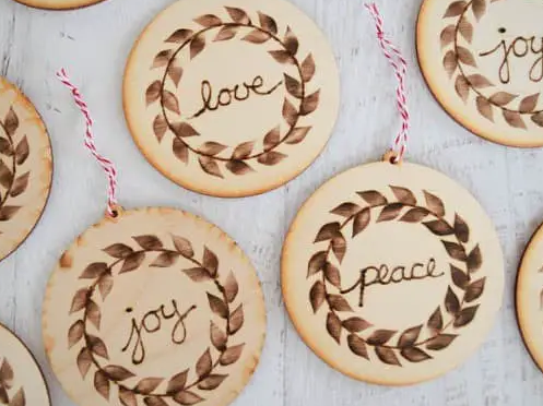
width (the round wood slice ornament at (391, 273)): 8.8 cm
the knotted string at (399, 76) depth (from camera): 37.0 cm
length of the knotted string at (399, 76): 6.3 cm
Distance (the knotted string at (399, 76), the round wood slice ornament at (391, 273)): 7.8 cm
the round wood slice ornament at (391, 273) z distance from camera: 36.5 cm
